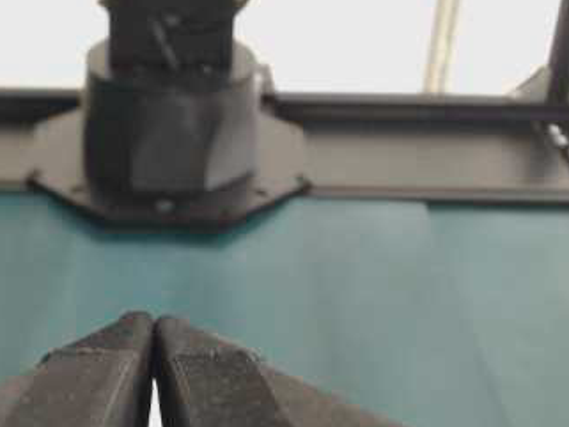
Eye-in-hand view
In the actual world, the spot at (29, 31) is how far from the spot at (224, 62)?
0.462 meters

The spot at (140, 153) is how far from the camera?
0.725 meters

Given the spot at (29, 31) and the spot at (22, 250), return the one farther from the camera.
the spot at (29, 31)

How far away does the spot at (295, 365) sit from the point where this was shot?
0.610 meters

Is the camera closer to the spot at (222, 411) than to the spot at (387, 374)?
yes

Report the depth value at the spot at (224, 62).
0.708 meters

